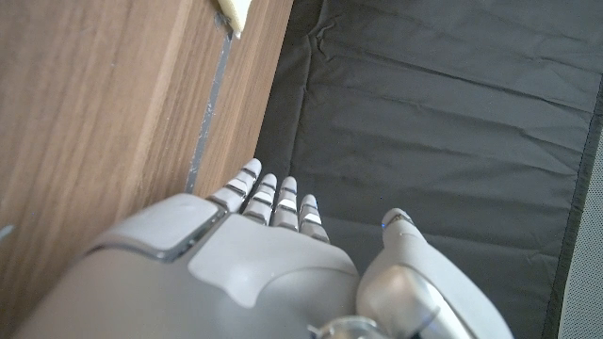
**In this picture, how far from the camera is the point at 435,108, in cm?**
~52.3 cm

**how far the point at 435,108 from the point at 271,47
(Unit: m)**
~0.415 m

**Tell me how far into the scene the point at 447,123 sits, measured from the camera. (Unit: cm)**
~52.5 cm

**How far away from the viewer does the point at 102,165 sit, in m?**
~0.125 m

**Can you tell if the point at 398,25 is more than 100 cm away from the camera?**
Nope

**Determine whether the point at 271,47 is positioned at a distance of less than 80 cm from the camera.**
Yep

